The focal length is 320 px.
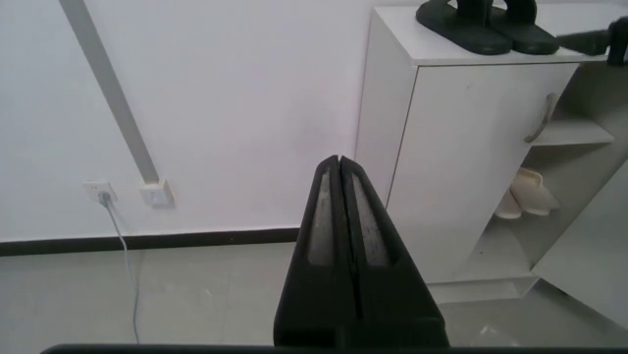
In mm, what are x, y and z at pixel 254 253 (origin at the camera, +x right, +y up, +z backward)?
(-198, -245, -1096)

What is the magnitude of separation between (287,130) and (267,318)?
21.64 inches

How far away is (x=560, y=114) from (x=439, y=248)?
409mm

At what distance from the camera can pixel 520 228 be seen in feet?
3.147

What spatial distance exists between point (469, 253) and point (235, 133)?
2.140 feet

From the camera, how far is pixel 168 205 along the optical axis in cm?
98.1

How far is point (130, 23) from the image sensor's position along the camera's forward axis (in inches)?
25.10

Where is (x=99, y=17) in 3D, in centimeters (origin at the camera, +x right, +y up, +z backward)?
(-41.8, 32.0, -62.9)

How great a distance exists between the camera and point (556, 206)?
807 millimetres

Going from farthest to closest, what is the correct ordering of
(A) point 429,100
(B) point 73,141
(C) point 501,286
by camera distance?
(C) point 501,286 → (B) point 73,141 → (A) point 429,100

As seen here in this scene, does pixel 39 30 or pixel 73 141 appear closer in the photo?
pixel 39 30

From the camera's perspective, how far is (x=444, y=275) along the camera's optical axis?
857 millimetres

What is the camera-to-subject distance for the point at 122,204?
3.176 feet

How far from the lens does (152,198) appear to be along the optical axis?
0.925 metres

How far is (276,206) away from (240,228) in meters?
0.159

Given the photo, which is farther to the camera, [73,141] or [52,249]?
[52,249]

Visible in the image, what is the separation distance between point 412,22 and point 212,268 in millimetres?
902

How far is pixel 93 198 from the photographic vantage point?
3.095 ft

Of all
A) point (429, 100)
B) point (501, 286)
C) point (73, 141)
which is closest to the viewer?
point (429, 100)

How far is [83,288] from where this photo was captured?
39.86 inches

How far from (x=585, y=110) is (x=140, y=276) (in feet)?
4.275

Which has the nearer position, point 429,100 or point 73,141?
point 429,100

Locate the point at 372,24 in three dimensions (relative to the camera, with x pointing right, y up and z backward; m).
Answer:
(0.118, 0.310, -0.638)
